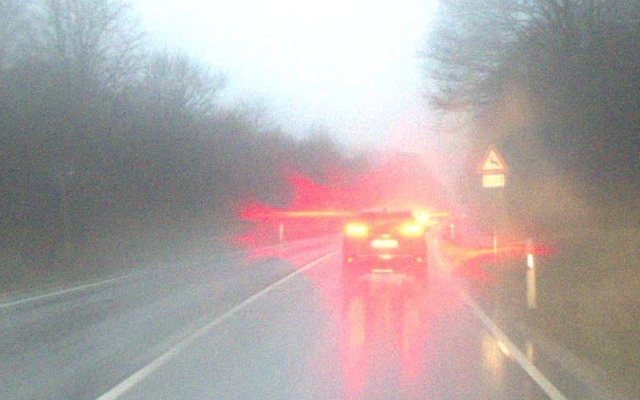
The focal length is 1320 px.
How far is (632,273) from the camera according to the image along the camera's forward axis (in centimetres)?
2103

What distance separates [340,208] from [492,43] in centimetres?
1074

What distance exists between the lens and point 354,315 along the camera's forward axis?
26012 mm

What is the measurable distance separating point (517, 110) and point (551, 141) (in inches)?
47.7

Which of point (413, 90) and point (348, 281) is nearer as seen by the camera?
point (348, 281)

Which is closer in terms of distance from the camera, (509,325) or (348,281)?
(348,281)

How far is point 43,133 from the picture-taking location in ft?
151

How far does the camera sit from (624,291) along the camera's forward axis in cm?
1960

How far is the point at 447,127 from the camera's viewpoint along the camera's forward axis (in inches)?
1394

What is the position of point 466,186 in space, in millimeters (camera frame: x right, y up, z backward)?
(3927, 348, -35328)

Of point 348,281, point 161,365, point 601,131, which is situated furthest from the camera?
point 601,131

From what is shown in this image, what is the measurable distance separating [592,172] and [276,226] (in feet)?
124

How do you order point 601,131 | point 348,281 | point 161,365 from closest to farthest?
point 161,365 < point 348,281 < point 601,131

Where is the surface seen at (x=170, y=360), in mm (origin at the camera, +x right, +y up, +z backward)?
(-1499, -1531, -13325)

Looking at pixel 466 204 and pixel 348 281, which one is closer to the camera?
pixel 348 281

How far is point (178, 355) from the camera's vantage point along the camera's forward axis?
14481mm

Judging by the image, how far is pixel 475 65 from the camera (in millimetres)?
35182

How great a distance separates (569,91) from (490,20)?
277 cm

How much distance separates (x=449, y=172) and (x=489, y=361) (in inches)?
194

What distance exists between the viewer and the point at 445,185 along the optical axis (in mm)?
35509

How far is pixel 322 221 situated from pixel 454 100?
407 inches

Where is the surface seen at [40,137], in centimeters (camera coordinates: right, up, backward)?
(-955, 204, -4598)

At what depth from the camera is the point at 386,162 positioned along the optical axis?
3557cm
